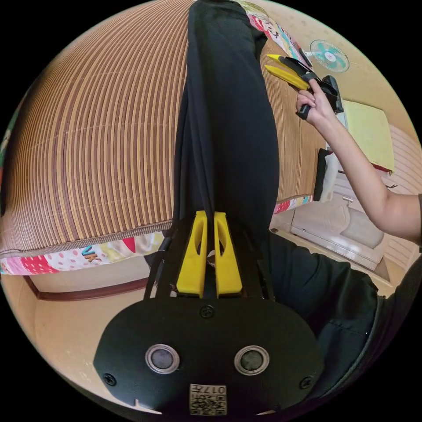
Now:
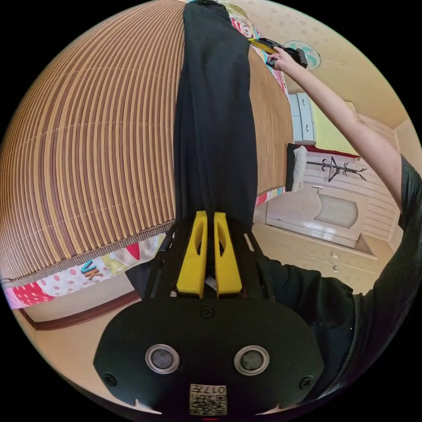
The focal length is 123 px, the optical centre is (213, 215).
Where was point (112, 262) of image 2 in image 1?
[109, 251]
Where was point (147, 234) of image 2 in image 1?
[142, 230]
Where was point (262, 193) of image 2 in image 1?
[284, 200]
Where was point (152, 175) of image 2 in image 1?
[152, 175]
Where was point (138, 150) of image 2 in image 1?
[138, 150]
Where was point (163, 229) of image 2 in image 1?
[160, 227]
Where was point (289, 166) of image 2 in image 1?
[319, 174]
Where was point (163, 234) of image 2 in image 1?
[160, 233]
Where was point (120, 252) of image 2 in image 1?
[117, 243]
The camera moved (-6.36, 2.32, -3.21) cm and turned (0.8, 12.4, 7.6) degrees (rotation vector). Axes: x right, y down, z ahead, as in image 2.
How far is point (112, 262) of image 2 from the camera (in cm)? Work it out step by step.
In image 1: (109, 251)
Lens distortion: too large to triangulate
Depth ≈ 20.9 cm
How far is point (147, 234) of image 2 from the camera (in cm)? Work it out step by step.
In image 1: (142, 230)
Lens distortion: too large to triangulate
Depth ≈ 25.7 cm
